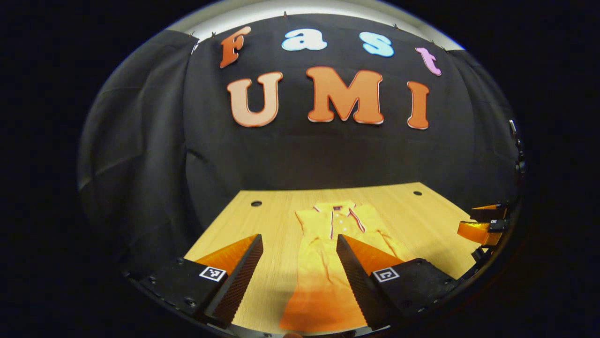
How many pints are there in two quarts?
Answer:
There are four pints in two quarts.
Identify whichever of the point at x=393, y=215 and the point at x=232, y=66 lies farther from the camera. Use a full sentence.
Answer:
Between the point at x=232, y=66 and the point at x=393, y=215, the one that lies farther from the camera is the point at x=232, y=66.
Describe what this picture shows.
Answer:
A fisheye view shows gripper fingers over a wooden table with a yellow-orange garment on it, in front of a dark curtain with colourful letters spelling "Fast UMI".
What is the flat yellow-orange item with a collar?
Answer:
It is a shirt-like garment laid out flat.
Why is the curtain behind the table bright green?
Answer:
It isn't green; it's black.
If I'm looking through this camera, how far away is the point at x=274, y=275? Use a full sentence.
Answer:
The image puts the point at x=274, y=275 at a depth of 0.289 metres.
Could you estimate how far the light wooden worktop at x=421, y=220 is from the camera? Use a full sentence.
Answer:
The estimated depth of the light wooden worktop at x=421, y=220 from the camera is 0.409 metres.
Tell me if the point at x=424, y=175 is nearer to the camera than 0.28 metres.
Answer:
No
